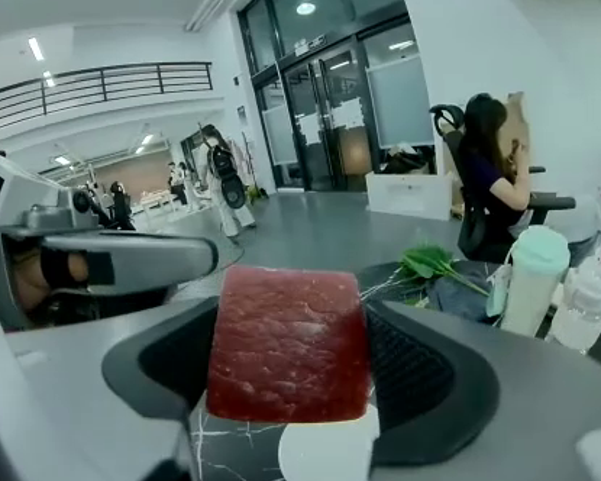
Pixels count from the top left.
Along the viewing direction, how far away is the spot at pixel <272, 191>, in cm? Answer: ~510 cm
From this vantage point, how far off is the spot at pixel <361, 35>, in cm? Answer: ~229 cm
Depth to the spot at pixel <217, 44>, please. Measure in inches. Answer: ~146 in
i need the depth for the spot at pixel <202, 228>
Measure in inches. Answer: ~153 in
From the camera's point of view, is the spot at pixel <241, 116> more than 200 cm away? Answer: yes
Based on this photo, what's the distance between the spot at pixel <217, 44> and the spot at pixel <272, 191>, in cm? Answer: ~398 cm
